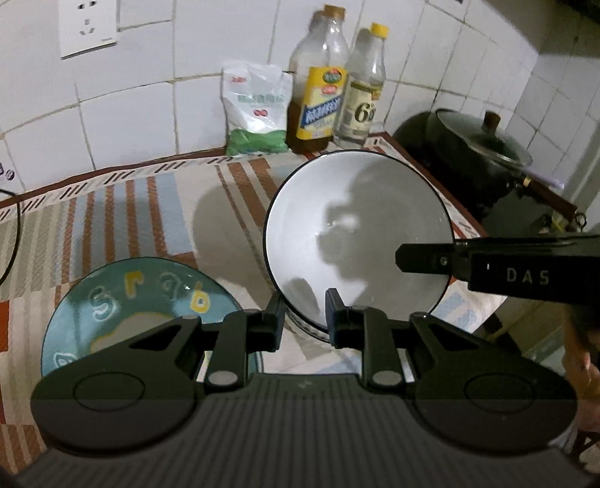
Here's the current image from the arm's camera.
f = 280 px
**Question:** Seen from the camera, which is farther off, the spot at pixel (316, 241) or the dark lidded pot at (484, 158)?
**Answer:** the dark lidded pot at (484, 158)

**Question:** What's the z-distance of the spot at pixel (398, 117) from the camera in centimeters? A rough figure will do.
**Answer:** approximately 61 cm

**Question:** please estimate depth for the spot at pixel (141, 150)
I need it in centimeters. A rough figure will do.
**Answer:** approximately 39 cm

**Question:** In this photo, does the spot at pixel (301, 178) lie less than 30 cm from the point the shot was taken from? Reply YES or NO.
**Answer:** YES

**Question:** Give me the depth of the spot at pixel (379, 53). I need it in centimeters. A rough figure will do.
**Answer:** approximately 40 cm

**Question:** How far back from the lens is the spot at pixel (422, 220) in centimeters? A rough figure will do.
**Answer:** approximately 18 cm

